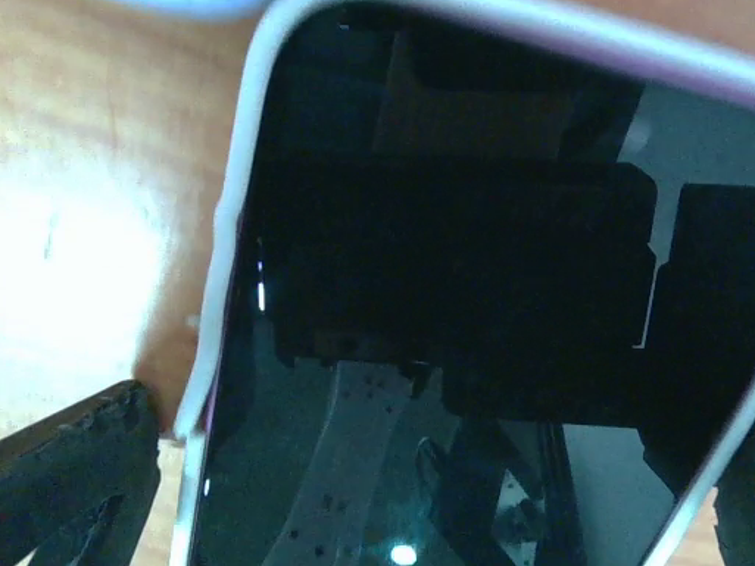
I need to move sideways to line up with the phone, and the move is 0.013m to the right.
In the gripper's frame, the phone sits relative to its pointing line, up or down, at 0.032m up.
